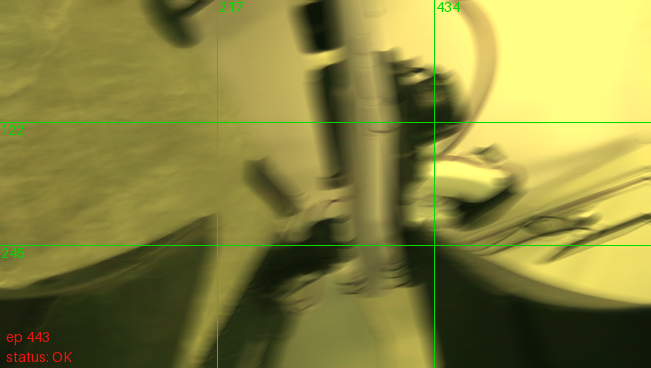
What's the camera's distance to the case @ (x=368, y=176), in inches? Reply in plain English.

The case @ (x=368, y=176) is at a depth of 5.4 inches.

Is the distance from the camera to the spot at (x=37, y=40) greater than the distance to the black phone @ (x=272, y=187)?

No

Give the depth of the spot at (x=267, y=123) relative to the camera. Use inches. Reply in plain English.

Measured from the camera, the spot at (x=267, y=123) is 32.9 inches away.

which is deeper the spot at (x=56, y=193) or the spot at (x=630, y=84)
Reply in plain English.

Seen from the camera, of the spot at (x=56, y=193) and the spot at (x=630, y=84) the further one is the spot at (x=630, y=84).

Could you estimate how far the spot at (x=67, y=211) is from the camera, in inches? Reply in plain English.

Along the camera's viewing axis, the spot at (x=67, y=211) is 12.7 inches out.

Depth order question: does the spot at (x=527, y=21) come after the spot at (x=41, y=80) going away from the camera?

Yes

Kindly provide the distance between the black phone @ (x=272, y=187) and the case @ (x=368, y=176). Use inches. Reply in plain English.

Straight-line distance, the black phone @ (x=272, y=187) to the case @ (x=368, y=176): 24.9 inches.

